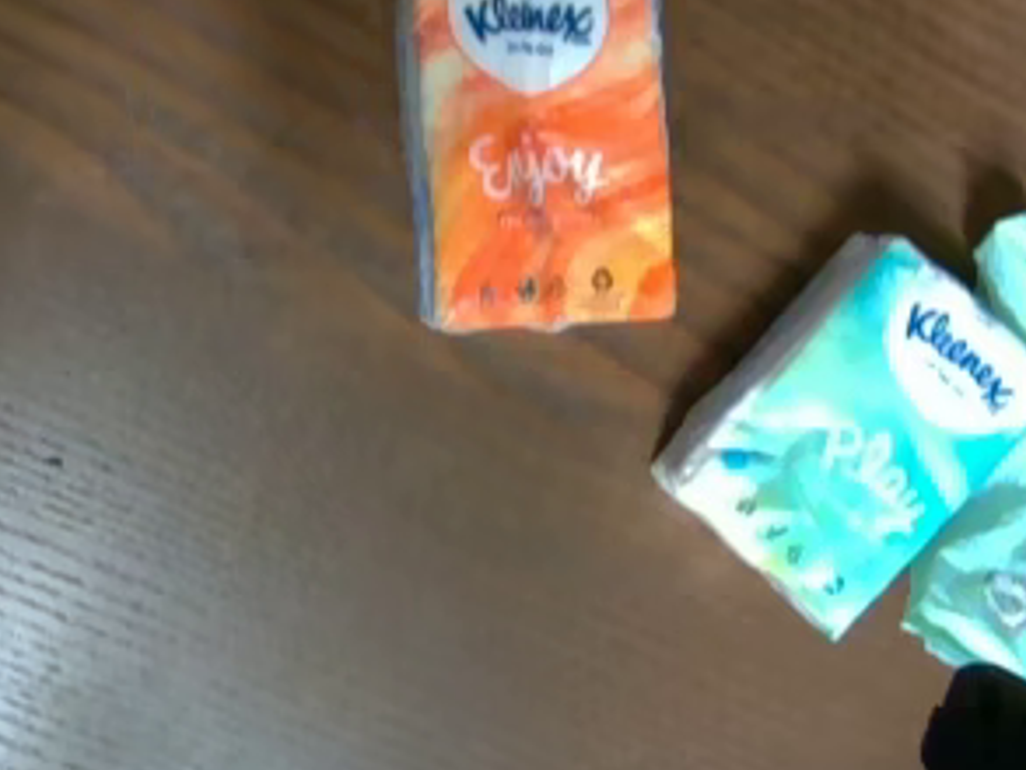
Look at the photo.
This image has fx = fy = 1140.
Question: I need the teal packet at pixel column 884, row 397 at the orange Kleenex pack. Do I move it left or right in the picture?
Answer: left

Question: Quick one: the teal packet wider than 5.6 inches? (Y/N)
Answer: N

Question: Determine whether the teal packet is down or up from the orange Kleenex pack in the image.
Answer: down

